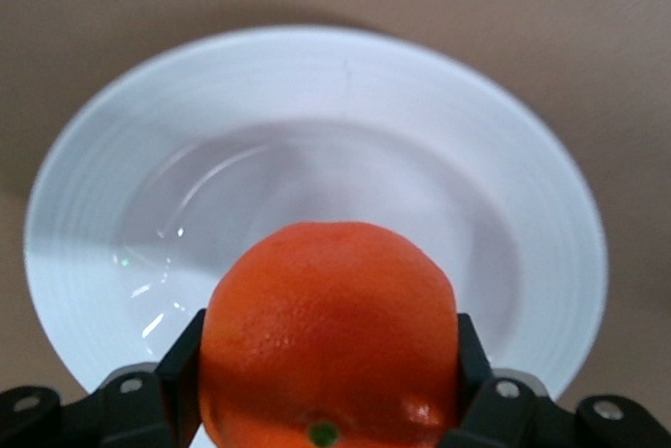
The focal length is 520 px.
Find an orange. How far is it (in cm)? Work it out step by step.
Location: (328, 351)
Edges: (201, 346), (457, 346)
Size in the image = 457 − 201 = 256 px
Actual size ≈ 6.4 cm
Depth = focal length × actual size / size in the image = 520 × 6.4 / 256 = 13.0 cm
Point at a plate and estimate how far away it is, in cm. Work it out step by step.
Location: (242, 134)
Edges: (30, 206), (597, 214)
Size in the image = √((597 − 30)² + (214 − 206)²) = 567 px
Actual size ≈ 20.6 cm
Depth = focal length × actual size / size in the image = 520 × 20.6 / 567 = 18.9 cm
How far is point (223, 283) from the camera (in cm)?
13.7
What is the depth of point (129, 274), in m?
0.206
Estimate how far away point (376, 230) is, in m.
0.144
